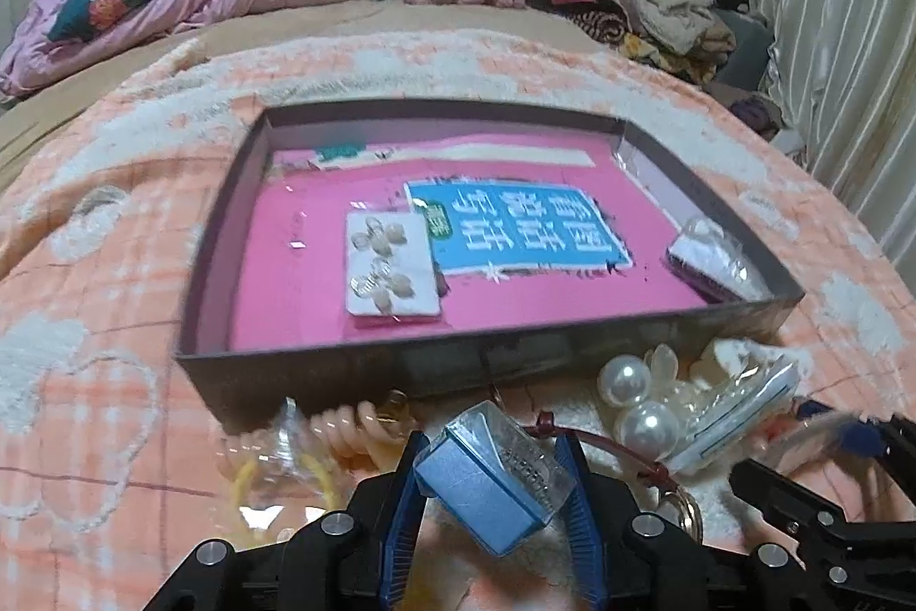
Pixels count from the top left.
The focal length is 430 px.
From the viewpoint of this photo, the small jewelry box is 8.5 cm away.
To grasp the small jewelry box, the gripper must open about 3.0 cm.
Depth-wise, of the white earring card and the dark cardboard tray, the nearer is the dark cardboard tray.
